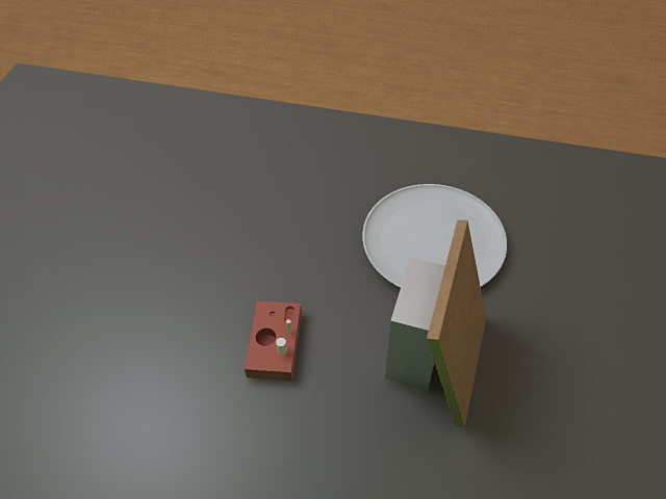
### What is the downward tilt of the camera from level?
53 deg.

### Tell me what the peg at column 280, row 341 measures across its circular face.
0.013 metres.

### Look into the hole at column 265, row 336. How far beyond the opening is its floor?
0.019 metres.

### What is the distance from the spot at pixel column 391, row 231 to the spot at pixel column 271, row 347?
0.280 metres.

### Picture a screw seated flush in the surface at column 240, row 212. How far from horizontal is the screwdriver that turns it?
90 deg.

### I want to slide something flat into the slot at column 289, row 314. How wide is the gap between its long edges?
0.013 metres.

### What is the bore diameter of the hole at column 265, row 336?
0.028 metres.

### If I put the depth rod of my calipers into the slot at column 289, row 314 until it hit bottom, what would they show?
0.006 metres.

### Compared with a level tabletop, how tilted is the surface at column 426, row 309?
0 deg.

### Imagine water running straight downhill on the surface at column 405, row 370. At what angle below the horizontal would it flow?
90 deg.

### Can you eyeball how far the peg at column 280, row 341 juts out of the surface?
0.025 metres.

